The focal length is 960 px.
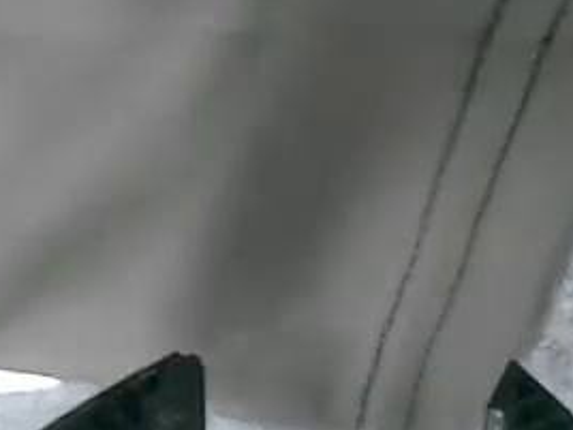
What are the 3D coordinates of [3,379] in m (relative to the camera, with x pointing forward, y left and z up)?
(0.157, 0.047, -0.027)

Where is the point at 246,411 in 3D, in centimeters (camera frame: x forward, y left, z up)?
(15.6, 0.6, -3.2)

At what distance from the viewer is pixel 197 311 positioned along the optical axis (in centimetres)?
14.7

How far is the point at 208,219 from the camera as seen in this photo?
0.456ft

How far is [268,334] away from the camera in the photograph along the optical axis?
14.9cm

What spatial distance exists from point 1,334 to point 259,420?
0.144ft

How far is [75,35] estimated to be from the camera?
0.125m

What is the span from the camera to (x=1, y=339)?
0.152 m

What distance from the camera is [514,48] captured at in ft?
0.397

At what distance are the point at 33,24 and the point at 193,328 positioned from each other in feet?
0.170

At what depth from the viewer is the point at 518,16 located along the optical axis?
0.119 m

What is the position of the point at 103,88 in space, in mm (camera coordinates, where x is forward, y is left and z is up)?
(129, 25, 17)

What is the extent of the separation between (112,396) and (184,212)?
0.103ft

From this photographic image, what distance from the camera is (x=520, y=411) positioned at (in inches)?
4.54

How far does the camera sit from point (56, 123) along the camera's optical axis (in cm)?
13.3
